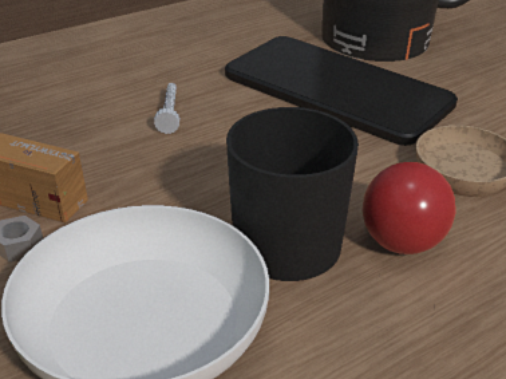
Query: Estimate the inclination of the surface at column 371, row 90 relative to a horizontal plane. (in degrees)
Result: Approx. 0 deg
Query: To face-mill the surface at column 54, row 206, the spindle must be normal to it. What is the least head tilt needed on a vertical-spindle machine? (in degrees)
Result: Approx. 89 deg
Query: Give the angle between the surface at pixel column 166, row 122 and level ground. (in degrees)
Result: Approx. 90 deg
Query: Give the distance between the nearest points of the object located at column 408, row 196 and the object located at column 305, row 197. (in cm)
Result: Approx. 0.7 cm
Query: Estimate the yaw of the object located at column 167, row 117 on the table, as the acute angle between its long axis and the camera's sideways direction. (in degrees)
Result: Approx. 89 deg
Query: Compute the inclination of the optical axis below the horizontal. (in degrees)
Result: Approx. 36 deg
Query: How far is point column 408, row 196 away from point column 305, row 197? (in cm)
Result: Approx. 5.0 cm
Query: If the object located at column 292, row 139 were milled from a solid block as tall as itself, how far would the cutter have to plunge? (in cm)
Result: Approx. 5.6 cm
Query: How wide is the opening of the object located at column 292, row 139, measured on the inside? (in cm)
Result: Approx. 5.3 cm
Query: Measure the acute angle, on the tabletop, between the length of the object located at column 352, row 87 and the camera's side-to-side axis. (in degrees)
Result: Approx. 38 deg
